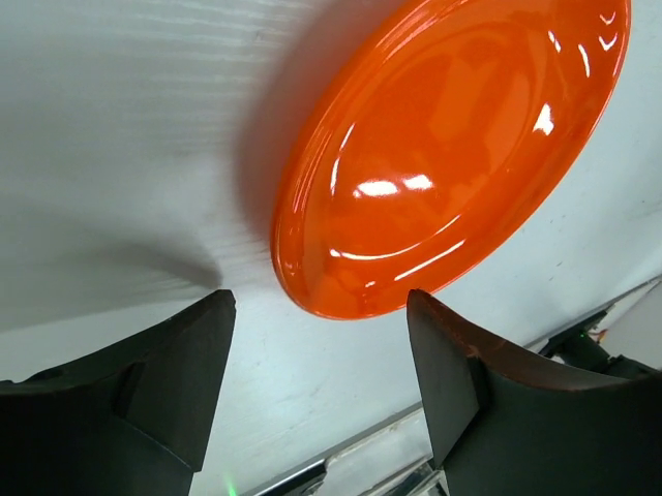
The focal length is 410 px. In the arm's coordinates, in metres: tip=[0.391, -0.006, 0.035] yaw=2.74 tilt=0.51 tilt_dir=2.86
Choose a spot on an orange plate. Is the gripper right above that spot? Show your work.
Orange plate: pixel (445, 155)
Spot straight below the gripper: (309, 285)
Error right in the image ≈ 0.066 m
Error up in the image ≈ 0.030 m
Image right, in the arm's axes = (cos(yaw), sin(yaw)) = (cos(2.74), sin(2.74)) = (-0.920, 0.391)
Image up, in the arm's axes = (-sin(yaw), cos(yaw)) = (-0.391, -0.920)
Move = error right * image right + error up * image up = 0.066 * (-0.920, 0.391) + 0.030 * (-0.391, -0.920) = (-0.072, -0.002) m
Goal = tip + move = (0.391, -0.006) + (-0.072, -0.002) = (0.319, -0.008) m
Length of the move = sqrt((-0.072)^2 + (-0.002)^2) = 0.072 m
Lined up (within 0.02 m)? 0.072 >= 0.02, so no
